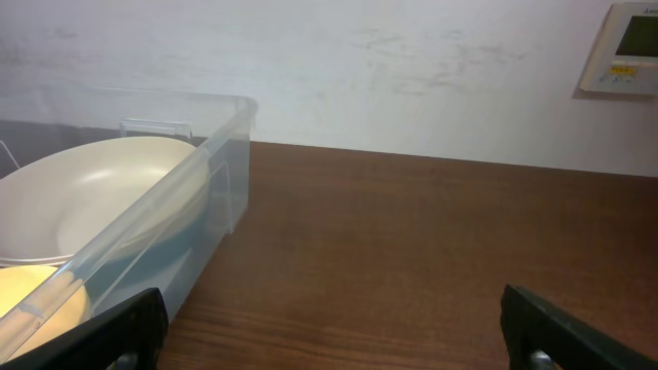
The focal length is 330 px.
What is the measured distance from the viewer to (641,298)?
1.077 feet

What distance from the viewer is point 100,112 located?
0.423 metres

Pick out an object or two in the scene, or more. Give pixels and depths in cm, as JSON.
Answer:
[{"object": "cream bowl", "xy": [88, 200], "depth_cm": 37.6}, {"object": "white wall panel", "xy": [627, 46], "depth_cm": 47.4}]

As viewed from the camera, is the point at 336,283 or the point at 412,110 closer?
the point at 336,283

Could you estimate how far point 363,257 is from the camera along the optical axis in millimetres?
364

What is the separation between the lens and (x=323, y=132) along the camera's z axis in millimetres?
610

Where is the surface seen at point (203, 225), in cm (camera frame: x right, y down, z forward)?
(-12.3, 4.2, 33.3)

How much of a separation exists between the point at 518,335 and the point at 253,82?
0.573 metres

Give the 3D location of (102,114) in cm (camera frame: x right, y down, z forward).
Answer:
(-28.7, -8.9, 42.4)

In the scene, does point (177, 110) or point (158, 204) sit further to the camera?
point (177, 110)

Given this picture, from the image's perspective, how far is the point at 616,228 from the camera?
431 millimetres

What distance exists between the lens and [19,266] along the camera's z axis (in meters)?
0.231

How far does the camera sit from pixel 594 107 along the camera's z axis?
1.718ft

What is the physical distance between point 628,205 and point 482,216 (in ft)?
0.789

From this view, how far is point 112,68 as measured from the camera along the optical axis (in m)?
0.610

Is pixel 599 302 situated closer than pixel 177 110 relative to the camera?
Yes

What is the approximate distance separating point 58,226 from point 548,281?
1.673ft

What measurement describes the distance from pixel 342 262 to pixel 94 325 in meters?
0.298
